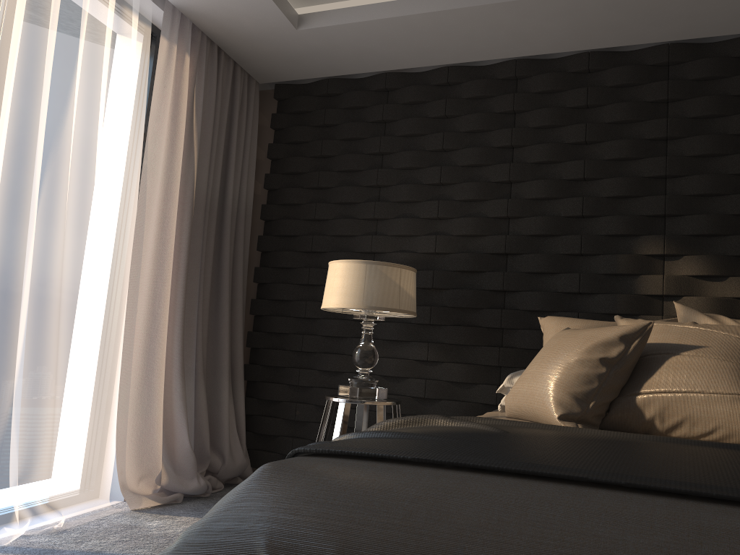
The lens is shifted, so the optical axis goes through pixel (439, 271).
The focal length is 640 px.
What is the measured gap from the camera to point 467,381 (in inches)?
132

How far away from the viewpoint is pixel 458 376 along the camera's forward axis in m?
3.37

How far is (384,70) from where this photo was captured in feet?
12.5

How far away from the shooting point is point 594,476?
4.11ft

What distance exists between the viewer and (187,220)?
3324 mm

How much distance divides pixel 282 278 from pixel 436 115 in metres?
1.36

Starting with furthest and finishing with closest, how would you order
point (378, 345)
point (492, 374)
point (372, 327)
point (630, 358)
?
point (378, 345), point (492, 374), point (372, 327), point (630, 358)

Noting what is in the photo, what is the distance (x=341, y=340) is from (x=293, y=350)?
0.34 metres

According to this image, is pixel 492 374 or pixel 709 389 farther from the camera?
pixel 492 374

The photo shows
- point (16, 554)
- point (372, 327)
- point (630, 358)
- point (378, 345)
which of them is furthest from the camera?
point (378, 345)

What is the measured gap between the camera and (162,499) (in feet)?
10.2

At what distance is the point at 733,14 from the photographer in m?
2.97

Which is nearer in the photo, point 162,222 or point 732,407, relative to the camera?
point 732,407

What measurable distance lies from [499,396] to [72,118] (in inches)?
91.5

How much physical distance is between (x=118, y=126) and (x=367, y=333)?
1496 mm

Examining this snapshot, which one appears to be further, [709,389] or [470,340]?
[470,340]

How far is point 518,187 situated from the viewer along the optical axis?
3454mm

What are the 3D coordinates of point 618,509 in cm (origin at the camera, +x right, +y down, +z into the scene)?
(32, 43, 113)

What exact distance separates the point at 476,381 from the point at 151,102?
2.32 metres

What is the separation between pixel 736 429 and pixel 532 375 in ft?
2.17

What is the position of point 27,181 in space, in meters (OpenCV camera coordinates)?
(-1.58, -0.35, 2.43)

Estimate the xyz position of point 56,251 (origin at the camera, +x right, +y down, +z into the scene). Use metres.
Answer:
(-1.57, -0.08, 2.60)

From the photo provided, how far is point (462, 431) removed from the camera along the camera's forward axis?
67.7 inches
